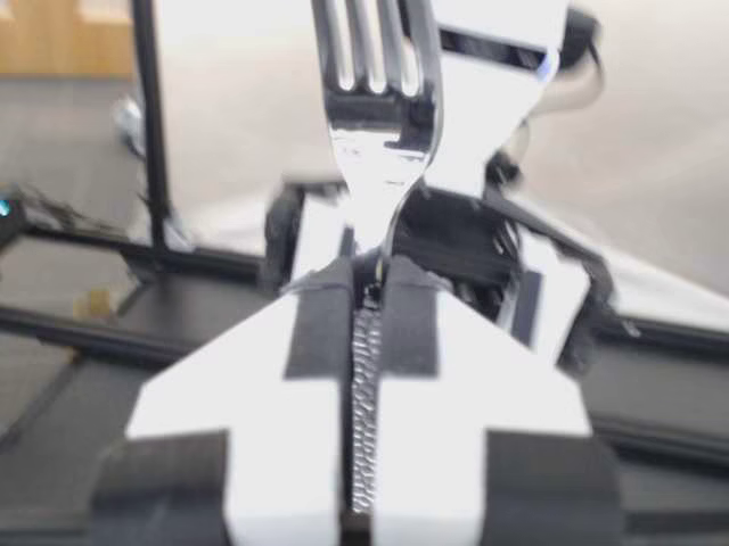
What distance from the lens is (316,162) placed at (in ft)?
2.808

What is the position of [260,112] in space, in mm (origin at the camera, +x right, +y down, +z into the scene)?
(-111, -189, 801)

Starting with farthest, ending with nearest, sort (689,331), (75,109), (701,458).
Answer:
1. (75,109)
2. (689,331)
3. (701,458)

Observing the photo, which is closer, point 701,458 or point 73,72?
point 701,458

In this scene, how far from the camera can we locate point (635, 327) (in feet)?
2.510

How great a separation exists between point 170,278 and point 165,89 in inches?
7.95

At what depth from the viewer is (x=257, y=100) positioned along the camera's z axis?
2.599 feet

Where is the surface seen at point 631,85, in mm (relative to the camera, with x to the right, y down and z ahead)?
(307, -224, 823)

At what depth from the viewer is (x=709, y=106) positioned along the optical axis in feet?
2.619

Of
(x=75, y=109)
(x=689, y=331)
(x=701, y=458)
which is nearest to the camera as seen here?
(x=701, y=458)

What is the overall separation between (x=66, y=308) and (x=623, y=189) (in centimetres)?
65.7

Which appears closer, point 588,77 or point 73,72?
point 588,77

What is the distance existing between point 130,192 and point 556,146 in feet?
6.517

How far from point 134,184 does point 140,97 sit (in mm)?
1998

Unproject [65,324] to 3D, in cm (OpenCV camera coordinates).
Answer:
(-28.1, 4.0, 68.9)

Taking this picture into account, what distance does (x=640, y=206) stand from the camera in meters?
0.888

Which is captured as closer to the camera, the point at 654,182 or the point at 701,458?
the point at 701,458

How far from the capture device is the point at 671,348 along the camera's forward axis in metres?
0.757

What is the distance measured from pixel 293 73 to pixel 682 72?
425 millimetres

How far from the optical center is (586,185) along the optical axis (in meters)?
0.911

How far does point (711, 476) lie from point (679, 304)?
0.290 m

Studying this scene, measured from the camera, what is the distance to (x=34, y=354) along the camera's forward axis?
2.210ft

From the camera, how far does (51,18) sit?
3378 mm
